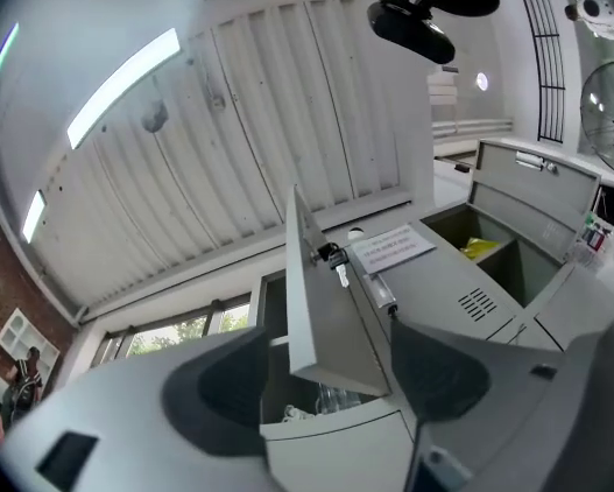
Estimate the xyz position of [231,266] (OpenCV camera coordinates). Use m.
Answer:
(-0.696, 0.187, 1.581)

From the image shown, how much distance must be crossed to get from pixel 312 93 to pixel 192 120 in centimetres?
94.1

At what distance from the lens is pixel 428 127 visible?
3.484 ft

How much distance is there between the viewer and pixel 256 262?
150.9 centimetres

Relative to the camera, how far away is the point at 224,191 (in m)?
1.444

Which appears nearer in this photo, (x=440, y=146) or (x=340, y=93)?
(x=340, y=93)

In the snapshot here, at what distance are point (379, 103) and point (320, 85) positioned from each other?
1.689 feet

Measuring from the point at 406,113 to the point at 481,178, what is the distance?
103.6cm

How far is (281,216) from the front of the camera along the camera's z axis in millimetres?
1643

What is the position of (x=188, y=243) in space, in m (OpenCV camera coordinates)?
(-1.201, -0.023, 1.646)

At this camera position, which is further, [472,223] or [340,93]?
[340,93]

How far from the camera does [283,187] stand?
59.14 inches

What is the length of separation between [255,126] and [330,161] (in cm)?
67.3

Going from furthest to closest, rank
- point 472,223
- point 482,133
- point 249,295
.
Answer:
point 482,133, point 249,295, point 472,223

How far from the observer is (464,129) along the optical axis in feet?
10.623

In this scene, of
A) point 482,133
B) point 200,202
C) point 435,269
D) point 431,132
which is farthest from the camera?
point 482,133

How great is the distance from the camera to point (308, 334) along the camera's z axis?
10.8cm

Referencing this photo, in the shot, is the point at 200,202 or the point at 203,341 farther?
the point at 200,202

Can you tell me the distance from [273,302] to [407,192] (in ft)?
5.088

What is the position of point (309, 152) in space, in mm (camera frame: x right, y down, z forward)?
(5, -781, 1362)

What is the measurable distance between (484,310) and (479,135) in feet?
21.791

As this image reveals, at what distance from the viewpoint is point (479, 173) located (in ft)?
1.392

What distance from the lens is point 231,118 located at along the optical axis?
1.128 meters
